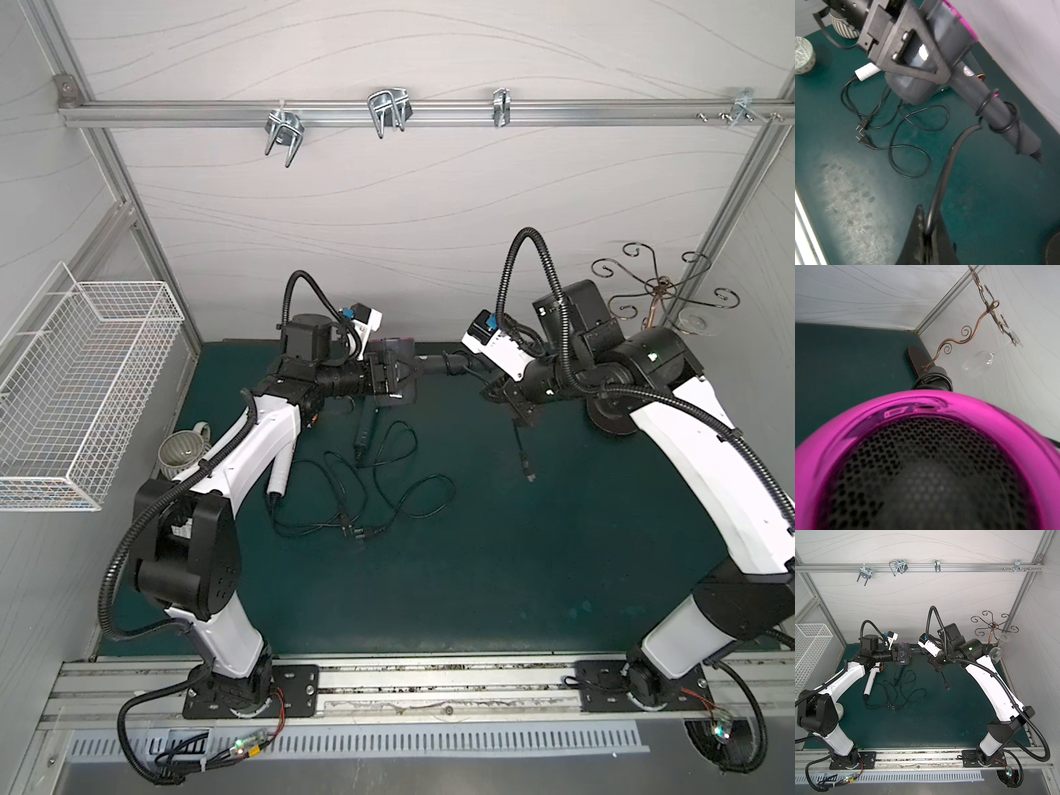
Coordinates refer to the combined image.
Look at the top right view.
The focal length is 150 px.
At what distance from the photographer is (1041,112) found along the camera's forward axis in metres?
0.522

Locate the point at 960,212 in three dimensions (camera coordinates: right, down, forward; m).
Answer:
(0.090, 0.204, 0.413)

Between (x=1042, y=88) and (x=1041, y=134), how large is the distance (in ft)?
0.455

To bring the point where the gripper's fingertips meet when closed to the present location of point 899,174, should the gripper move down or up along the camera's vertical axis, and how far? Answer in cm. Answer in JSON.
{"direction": "down", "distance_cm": 6.3}

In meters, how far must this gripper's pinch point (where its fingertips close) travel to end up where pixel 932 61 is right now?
0.137

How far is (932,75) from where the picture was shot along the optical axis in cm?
16.4

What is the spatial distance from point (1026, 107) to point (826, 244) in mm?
698

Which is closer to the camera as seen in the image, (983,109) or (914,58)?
(914,58)

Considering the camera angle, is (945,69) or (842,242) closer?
(945,69)

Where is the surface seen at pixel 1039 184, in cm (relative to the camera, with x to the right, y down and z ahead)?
(33.1, 14.4, 45.0)

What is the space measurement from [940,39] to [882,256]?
454 millimetres

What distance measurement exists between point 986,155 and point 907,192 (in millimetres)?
258

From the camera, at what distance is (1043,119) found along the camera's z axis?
511 mm

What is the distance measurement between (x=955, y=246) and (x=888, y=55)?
433 mm

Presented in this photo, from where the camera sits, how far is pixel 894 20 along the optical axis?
140 mm

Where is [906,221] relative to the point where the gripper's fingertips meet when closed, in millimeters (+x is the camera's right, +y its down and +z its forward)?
(-55, 170, 301)

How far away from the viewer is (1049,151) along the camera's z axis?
0.480 meters

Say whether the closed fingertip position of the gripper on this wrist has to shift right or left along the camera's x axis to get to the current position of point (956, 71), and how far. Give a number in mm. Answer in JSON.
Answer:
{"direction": "right", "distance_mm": 36}

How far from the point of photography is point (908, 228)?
15.50 inches

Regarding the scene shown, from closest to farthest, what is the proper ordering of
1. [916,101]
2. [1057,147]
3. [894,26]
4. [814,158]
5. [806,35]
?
1. [894,26]
2. [916,101]
3. [814,158]
4. [1057,147]
5. [806,35]

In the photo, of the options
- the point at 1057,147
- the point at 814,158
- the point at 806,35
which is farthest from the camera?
the point at 806,35

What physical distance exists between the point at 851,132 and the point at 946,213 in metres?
0.353

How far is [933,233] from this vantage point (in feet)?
0.233

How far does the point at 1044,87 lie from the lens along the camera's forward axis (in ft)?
1.598

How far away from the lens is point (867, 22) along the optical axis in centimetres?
14.0

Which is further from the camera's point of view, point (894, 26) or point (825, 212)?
point (825, 212)

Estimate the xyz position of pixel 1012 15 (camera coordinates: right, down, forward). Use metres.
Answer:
(0.259, -0.335, 0.455)
